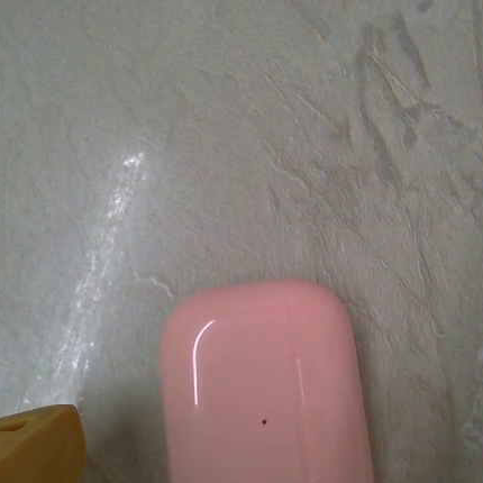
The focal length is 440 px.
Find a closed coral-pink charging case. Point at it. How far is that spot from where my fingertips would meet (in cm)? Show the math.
Where the fingertips would meet: pixel (284, 426), depth ~ 9.4 cm
Closed coral-pink charging case: pixel (266, 411), depth ~ 9.3 cm
Forward = object depth - fingertip depth = 9.3 - 9.4 = -0.1 cm
Right of the fingertips ~ -0.4 cm
Down from the fingertips ~ -0.3 cm
Distance = sqrt(forward**2 + right**2 + down**2) = sqrt((-0.1)**2 + (-0.4)**2 + (-0.3)**2) = 0.5 cm
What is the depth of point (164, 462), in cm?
10.9
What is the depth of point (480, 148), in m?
0.125
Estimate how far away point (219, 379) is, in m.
0.094
